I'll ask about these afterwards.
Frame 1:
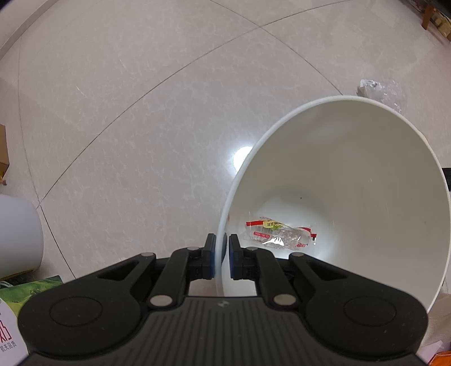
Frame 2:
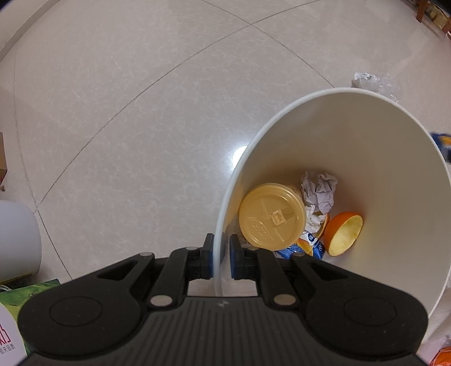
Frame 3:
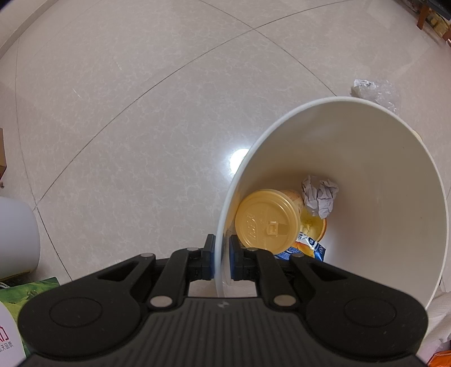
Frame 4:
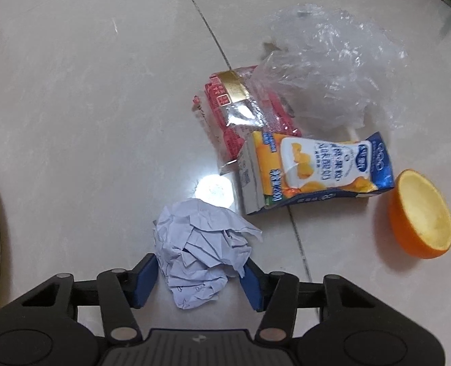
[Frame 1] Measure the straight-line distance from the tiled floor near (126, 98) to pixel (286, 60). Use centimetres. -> 39.4 centimetres
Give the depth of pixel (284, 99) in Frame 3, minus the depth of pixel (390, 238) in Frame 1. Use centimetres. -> 23.1 centimetres
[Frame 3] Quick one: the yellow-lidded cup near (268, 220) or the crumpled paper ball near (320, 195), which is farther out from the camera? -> The crumpled paper ball
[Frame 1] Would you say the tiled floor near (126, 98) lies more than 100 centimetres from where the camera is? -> No
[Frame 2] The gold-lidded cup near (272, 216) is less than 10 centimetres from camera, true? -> No
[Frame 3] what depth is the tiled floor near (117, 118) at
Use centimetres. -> 41.7 centimetres
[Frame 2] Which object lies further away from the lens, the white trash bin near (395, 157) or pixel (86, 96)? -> Pixel (86, 96)
